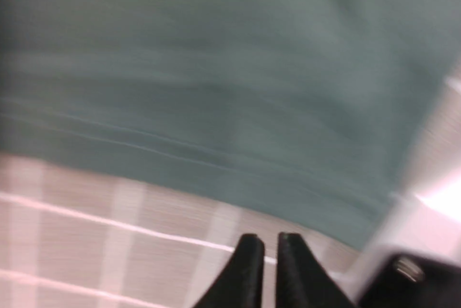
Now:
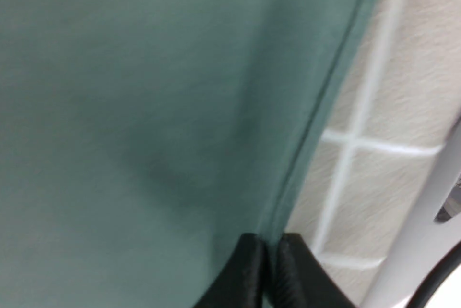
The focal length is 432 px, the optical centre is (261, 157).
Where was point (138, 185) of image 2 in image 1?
out of view
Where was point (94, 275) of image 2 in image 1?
[190, 74]
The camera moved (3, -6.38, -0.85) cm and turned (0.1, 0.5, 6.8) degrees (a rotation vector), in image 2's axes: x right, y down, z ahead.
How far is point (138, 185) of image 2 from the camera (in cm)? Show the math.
In image 1: out of view, so can't triangulate
Estimated depth ≈ 12.8 cm
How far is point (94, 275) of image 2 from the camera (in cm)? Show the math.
In image 1: (190, 74)
Lens distortion: small
With the camera's turn undone = (190, 74) rotated by (-0.1, -0.5, -6.8) degrees = (177, 84)
Parallax in y = 84 - 275 = -191 px
Pixels from centre = 84 - 157 = -73 px
Depth = (focal length * move down - pixels from centre * move ahead) / parallax = (432 * (-6.38) - (-73) * (-0.85)) / (-191) = (-2756.16 - 62.05) / (-191) = -2818.21 / (-191) = 14.8 cm
